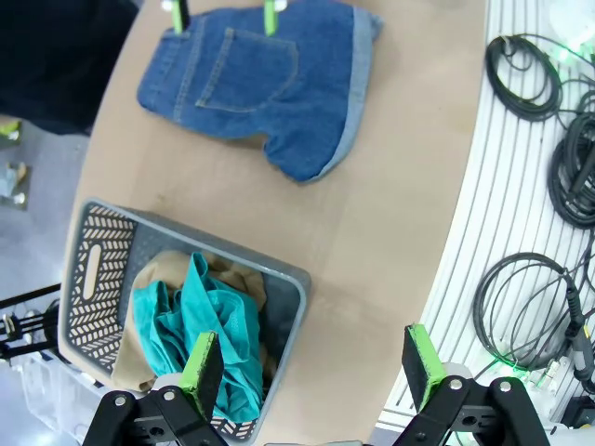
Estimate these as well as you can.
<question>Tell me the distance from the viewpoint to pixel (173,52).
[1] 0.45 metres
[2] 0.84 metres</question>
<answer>[1] 0.45 metres</answer>
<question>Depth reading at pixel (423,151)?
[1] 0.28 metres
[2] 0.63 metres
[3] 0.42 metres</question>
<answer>[3] 0.42 metres</answer>
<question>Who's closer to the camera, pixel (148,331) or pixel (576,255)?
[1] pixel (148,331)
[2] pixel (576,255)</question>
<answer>[1] pixel (148,331)</answer>
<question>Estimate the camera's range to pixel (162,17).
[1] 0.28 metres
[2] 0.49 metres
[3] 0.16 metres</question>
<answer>[2] 0.49 metres</answer>
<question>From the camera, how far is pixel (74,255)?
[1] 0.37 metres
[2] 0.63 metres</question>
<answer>[1] 0.37 metres</answer>
